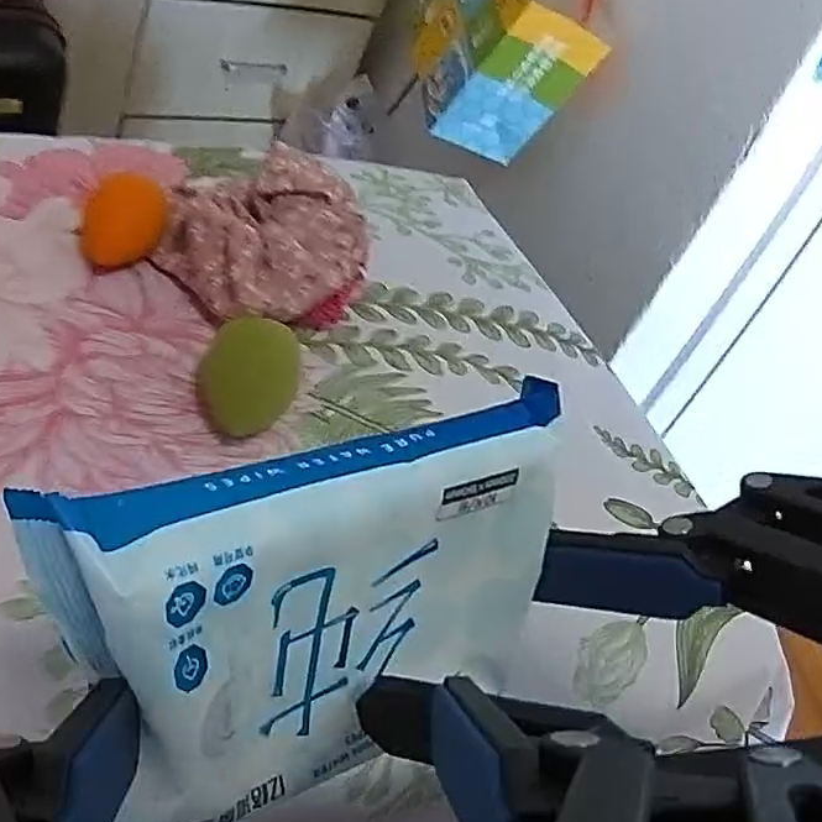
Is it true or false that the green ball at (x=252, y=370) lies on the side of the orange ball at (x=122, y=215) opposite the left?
true

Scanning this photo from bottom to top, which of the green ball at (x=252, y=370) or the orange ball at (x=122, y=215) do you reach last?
the orange ball

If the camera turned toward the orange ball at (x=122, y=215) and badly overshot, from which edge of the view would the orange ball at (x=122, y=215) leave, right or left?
right

